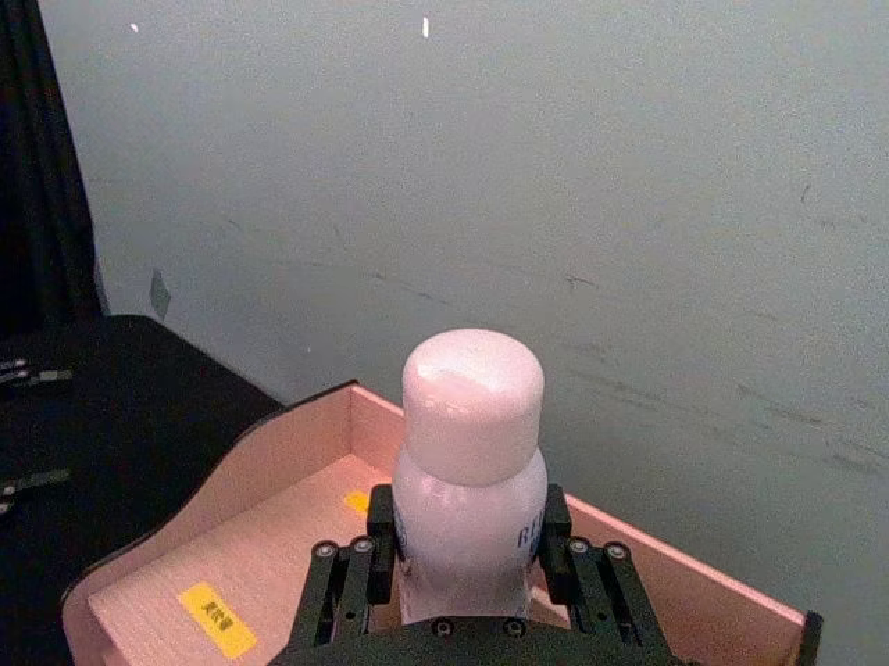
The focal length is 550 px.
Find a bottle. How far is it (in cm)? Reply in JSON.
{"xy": [470, 471], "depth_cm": 12.5}
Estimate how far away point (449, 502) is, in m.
0.129
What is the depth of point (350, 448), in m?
0.385
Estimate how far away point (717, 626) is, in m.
0.237
